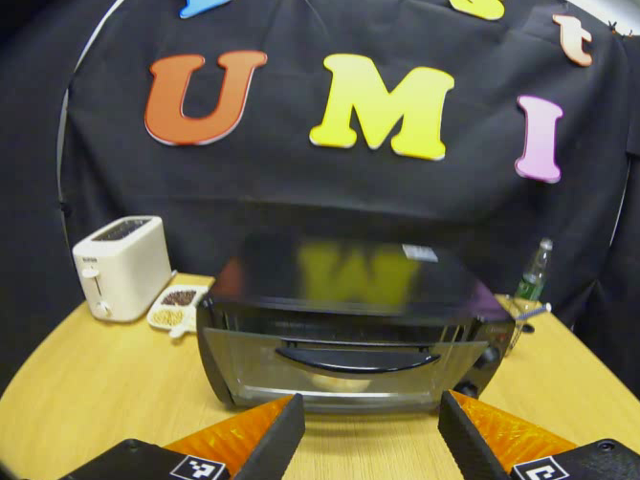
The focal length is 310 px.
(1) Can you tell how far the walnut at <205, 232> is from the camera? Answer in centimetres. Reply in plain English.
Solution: I don't see a walnut.
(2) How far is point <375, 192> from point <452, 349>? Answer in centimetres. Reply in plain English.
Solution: Looks like 50.2 centimeters.
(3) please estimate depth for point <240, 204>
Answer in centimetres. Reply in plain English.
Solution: Around 68.5 centimeters.
